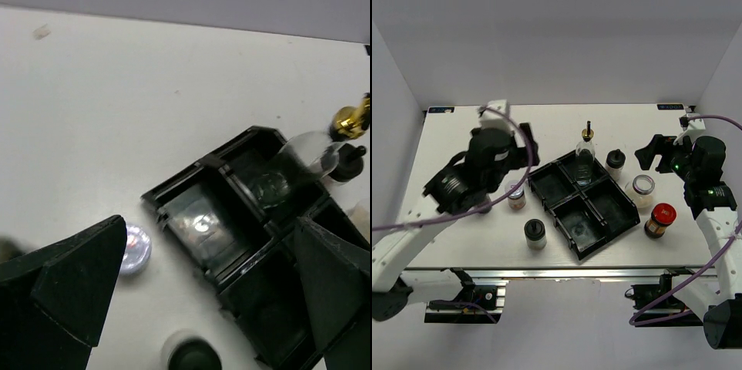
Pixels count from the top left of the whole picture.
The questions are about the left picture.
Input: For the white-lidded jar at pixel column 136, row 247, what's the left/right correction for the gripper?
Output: 10.0 cm to the left
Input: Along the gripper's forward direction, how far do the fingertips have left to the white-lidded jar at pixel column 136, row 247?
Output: 9.9 cm
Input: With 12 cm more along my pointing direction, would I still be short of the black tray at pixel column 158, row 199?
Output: yes
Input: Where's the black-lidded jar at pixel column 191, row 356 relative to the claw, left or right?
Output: left
